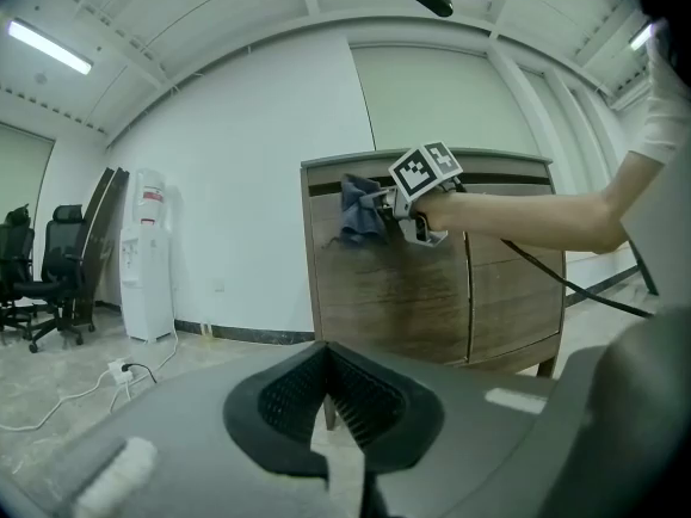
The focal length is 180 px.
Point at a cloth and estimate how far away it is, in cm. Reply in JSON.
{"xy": [359, 211], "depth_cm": 36.9}
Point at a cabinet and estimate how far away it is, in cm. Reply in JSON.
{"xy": [440, 301], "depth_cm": 36.1}
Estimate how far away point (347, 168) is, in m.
0.406
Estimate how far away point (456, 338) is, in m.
0.349
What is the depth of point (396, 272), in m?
0.382
